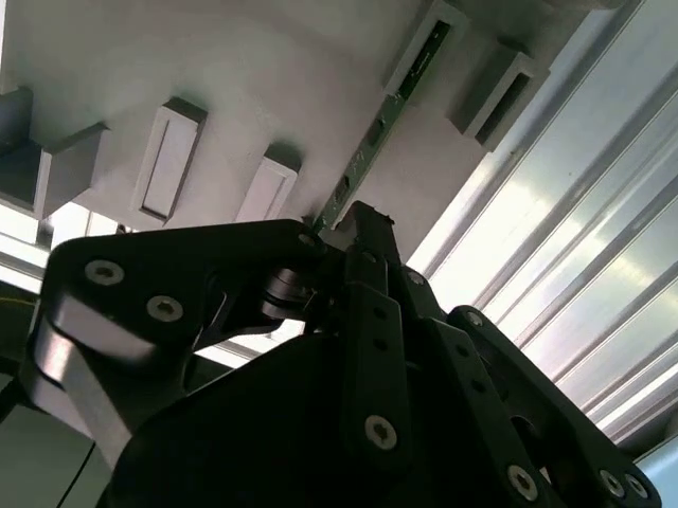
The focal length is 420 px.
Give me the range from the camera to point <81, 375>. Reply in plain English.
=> I'd estimate 71 mm.
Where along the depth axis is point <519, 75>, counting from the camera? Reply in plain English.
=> Looks like 158 mm.
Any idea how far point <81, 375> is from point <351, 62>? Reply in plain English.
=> 152 mm or so.
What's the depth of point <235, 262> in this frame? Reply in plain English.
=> Its depth is about 96 mm.
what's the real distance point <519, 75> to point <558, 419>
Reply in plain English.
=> About 124 mm, straight-line.
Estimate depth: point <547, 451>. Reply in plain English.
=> Depth: 93 mm.
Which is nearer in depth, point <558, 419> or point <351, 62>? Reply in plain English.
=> I'd say point <558, 419>.
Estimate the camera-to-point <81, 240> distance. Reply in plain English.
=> Maybe 78 mm.
